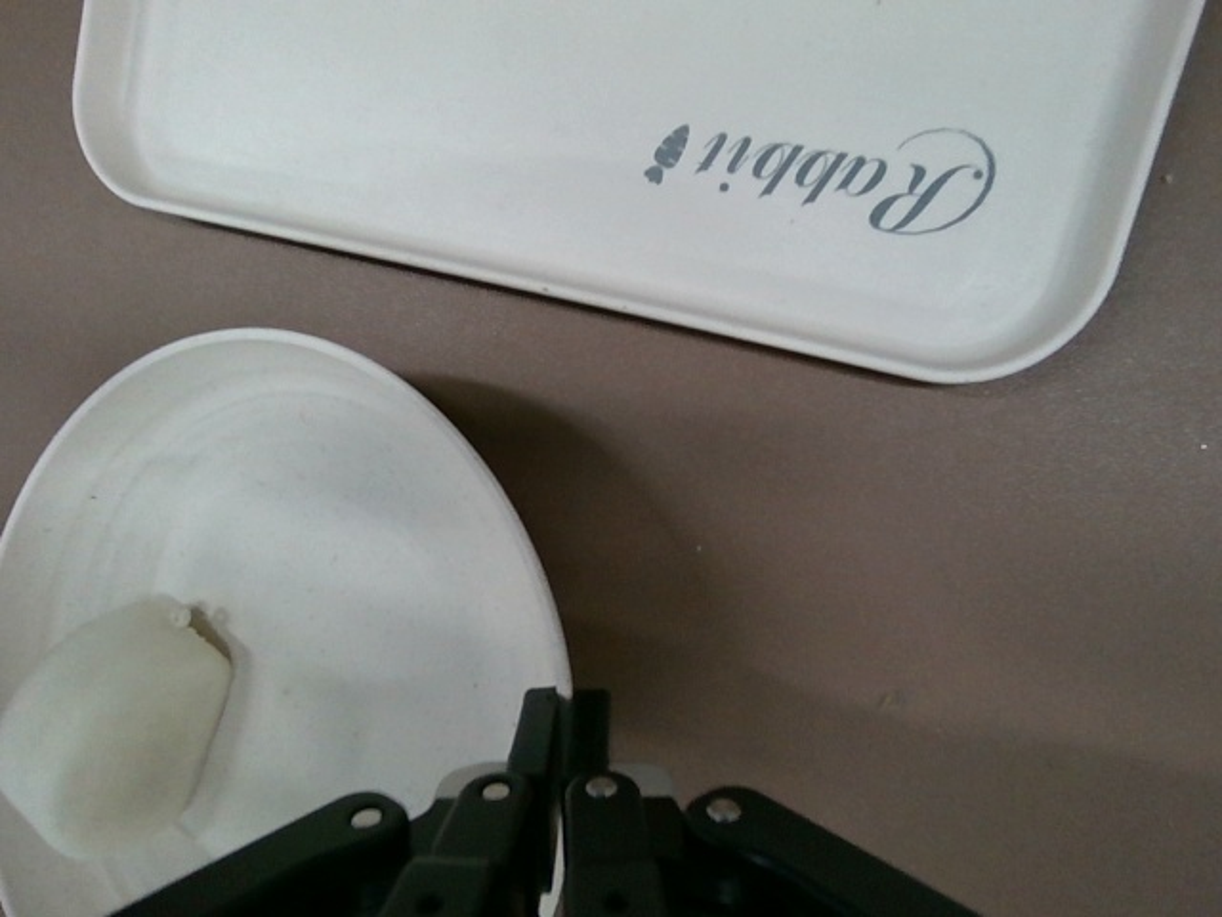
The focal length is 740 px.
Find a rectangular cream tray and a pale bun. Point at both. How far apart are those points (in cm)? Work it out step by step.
Rectangular cream tray: pixel (573, 115), depth ≈ 20.4 cm
Pale bun: pixel (115, 736), depth ≈ 18.1 cm
Offset across the image ≈ 19.8 cm
Depth offset = 20.4 - 18.1 = 2.3 cm
Total distance = √(offset across the image² + depth offset²) = √(19.8² + 2.3²) = 19.9 cm
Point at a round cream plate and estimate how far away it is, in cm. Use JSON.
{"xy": [327, 516], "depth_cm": 20.9}
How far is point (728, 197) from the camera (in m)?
0.196
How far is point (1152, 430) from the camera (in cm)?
17.7
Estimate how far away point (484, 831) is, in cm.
10.6
